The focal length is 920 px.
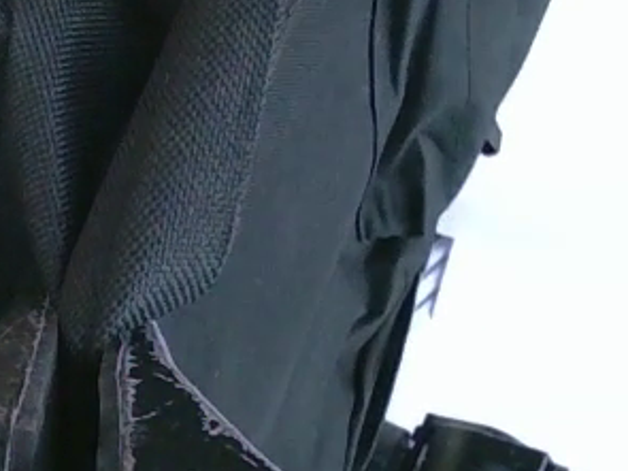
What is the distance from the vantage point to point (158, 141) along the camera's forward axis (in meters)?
0.133

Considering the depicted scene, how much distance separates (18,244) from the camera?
15.6 cm

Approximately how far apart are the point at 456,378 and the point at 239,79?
739mm

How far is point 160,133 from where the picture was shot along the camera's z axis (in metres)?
0.134

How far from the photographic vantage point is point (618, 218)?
0.759m

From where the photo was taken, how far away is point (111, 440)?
3.39 inches

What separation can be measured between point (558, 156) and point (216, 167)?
0.659m

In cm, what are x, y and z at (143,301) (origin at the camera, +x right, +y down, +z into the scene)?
(-2.3, 0.9, 12.3)

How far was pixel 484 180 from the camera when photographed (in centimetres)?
78.9

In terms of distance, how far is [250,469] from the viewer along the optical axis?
78mm

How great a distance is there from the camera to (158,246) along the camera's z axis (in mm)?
127

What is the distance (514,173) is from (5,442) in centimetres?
72.4

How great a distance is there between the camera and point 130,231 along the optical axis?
0.416 ft

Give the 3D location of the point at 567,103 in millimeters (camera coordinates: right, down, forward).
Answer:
(189, -103, 747)

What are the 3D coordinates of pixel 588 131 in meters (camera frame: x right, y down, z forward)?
(0.204, -0.081, 0.746)
